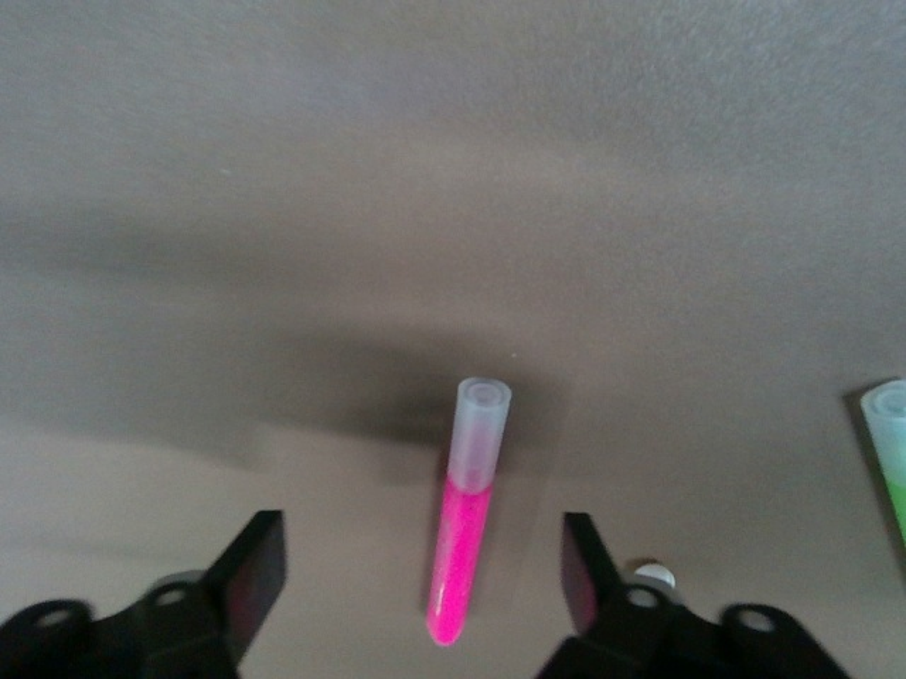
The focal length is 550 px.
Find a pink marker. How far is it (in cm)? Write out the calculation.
Pixel: (466, 507)
Opposite edges: (443, 507), (486, 516)
Span in pixels = √((486 - 443)² + (516 - 507)²) = 44 px
Physical span ≈ 1.4 cm
Depth = focal length × physical span / span in pixels = 550 × 1.4 / 44 = 17.5 cm
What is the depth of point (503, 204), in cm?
12.8
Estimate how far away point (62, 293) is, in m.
0.15
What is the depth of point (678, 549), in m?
0.20
